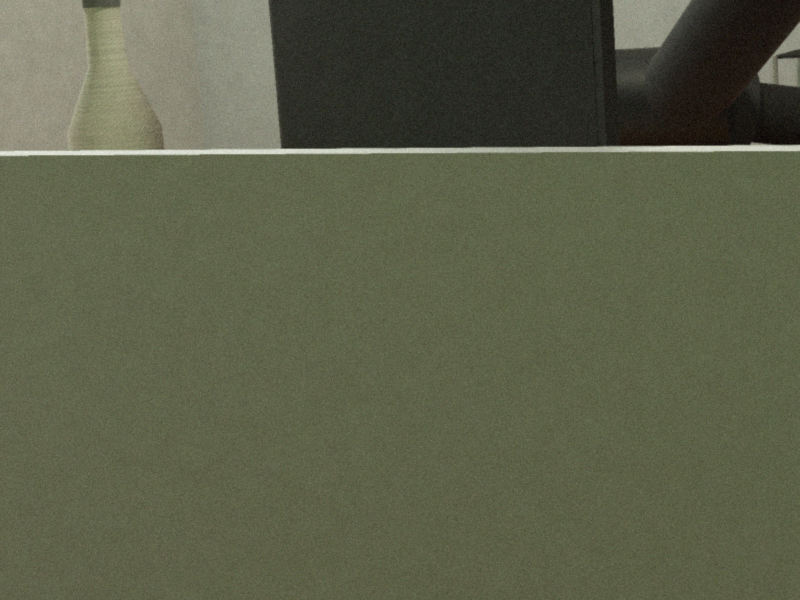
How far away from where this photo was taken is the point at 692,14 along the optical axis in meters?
1.393

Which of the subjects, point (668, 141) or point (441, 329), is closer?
point (441, 329)

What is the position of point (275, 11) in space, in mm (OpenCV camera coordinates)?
(-107, -247, 1412)

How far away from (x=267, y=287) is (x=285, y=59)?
54.9 cm

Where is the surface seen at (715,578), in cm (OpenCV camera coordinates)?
(15.0, 13.3, 78.5)

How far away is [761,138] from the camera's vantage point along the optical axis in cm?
156.8

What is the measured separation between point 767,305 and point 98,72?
71.8cm

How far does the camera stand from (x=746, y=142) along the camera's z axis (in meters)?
1.554

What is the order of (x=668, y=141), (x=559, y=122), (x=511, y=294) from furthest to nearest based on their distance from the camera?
1. (x=668, y=141)
2. (x=559, y=122)
3. (x=511, y=294)

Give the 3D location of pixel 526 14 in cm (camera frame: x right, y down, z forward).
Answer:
(7.3, -16.4, 94.8)

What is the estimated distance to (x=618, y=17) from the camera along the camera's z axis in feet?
13.926

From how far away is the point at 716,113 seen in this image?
1.498m

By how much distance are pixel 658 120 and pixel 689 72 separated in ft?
0.324

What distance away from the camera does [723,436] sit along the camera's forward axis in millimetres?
768

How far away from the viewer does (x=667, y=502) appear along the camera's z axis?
0.790 m

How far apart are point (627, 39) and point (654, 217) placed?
3.569 metres

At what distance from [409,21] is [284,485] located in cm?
36.5

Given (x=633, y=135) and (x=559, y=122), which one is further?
(x=633, y=135)

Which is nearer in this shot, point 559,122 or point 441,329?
point 441,329

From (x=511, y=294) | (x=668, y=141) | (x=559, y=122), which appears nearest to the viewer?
(x=511, y=294)

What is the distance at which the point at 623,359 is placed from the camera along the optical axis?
78.7 cm

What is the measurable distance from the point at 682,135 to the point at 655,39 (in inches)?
108.63

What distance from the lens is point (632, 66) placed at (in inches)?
60.75
